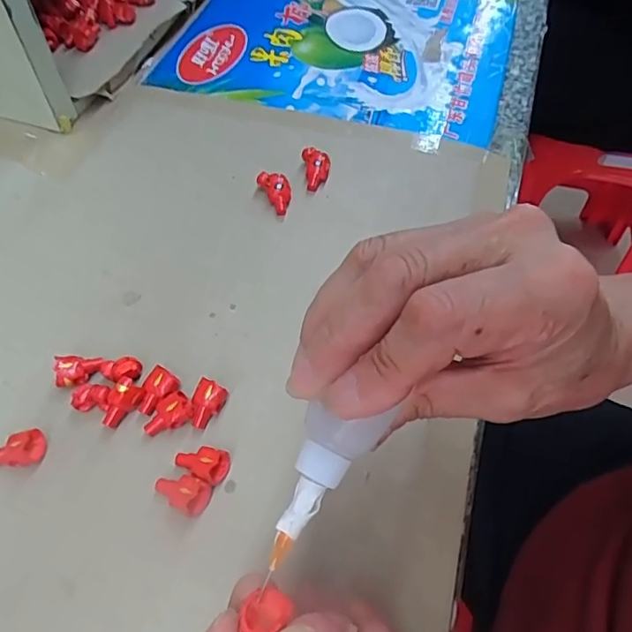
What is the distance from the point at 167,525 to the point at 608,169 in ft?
2.88

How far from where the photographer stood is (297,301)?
0.33 metres

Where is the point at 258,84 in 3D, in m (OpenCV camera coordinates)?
(-0.050, -0.199, 0.460)

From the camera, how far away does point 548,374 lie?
174 millimetres

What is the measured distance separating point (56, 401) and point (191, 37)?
1.227 feet

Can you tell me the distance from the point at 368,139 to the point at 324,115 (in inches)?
1.91

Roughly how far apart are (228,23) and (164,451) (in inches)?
16.63

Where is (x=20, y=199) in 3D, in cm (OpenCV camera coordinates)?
(-21.5, -8.5, 39.1)

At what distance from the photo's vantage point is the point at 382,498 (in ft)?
0.87

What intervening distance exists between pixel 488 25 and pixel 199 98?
0.940 ft

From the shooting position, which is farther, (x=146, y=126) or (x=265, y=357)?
(x=146, y=126)

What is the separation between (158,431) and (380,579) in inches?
5.17

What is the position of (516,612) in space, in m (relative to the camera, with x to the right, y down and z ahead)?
(0.118, 0.174, 0.316)

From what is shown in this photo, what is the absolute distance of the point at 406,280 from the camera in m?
0.16

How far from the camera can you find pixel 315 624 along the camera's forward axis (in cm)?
16.7

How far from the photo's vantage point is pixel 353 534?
25.4cm

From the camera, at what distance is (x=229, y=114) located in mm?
433

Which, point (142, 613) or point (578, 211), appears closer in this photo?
point (142, 613)

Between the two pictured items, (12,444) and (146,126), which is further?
(146,126)

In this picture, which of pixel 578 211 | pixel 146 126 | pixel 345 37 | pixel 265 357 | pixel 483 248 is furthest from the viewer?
pixel 578 211

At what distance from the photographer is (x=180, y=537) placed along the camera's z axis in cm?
25.3

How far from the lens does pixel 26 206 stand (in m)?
0.39

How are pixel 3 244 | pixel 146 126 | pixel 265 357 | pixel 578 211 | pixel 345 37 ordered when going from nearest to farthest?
pixel 265 357 → pixel 3 244 → pixel 146 126 → pixel 345 37 → pixel 578 211
